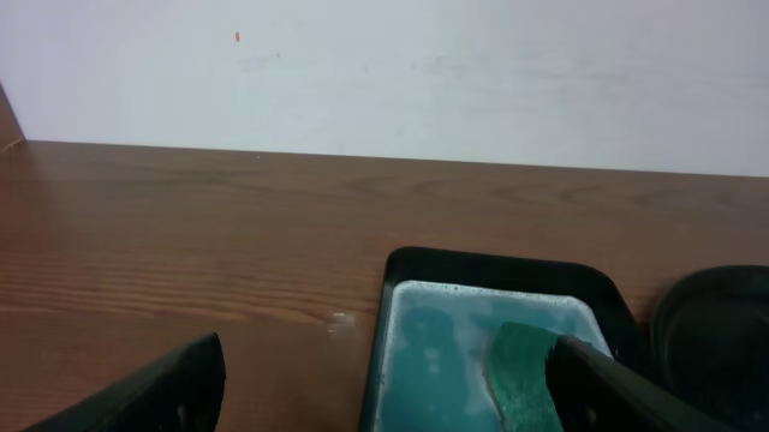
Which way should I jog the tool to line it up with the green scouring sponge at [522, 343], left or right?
right
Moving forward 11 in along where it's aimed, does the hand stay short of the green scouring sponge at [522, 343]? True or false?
false
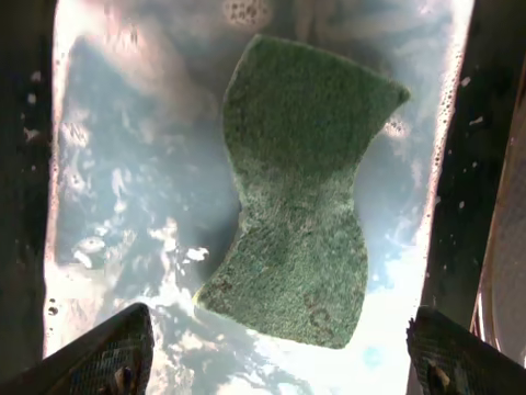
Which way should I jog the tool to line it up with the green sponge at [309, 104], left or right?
right
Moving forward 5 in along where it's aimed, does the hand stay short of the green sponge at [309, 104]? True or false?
false
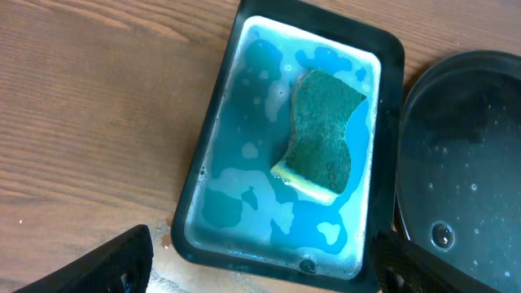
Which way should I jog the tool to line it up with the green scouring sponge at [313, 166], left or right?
right
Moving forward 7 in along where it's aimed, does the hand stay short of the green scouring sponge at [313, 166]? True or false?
false
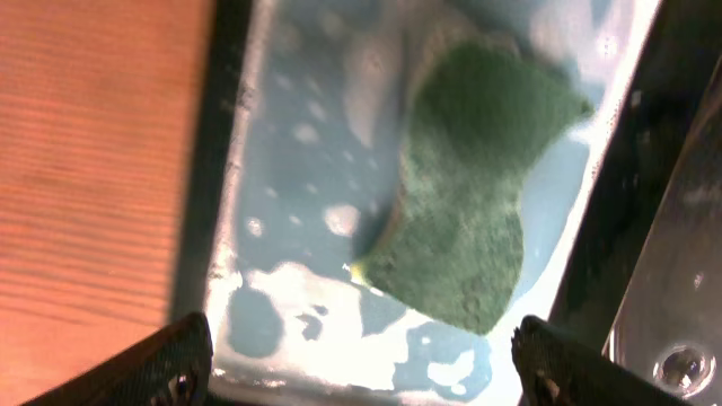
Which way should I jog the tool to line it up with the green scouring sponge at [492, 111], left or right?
right
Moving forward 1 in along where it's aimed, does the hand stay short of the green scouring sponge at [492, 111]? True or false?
true
